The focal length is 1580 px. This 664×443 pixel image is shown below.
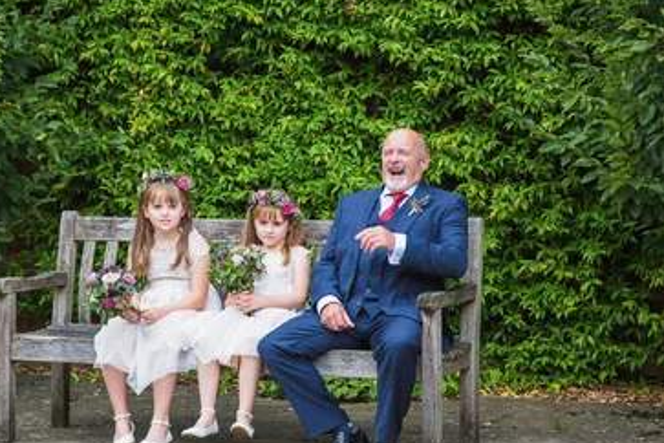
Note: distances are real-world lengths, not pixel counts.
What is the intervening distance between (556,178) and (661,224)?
2.29 ft

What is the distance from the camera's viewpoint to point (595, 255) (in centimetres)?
882

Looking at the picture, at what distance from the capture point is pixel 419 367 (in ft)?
23.2

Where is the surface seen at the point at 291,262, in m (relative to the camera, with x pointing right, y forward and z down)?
(-0.19, 7.63, 0.20)

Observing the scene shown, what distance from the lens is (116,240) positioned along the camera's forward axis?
8.08m

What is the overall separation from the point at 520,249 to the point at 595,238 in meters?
0.45

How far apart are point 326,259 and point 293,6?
207cm

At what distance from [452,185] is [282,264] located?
1792mm

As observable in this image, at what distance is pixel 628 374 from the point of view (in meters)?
9.25

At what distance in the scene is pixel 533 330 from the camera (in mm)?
9089

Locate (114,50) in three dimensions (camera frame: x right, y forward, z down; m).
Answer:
(-1.29, 9.29, -1.01)

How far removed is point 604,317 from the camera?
8990mm

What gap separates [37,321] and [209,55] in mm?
2091

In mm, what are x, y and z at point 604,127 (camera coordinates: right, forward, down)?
(1365, 7985, -473)

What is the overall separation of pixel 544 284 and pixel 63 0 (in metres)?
3.19

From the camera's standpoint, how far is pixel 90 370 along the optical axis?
9738 mm

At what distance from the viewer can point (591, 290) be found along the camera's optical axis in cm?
889

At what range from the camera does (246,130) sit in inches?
365
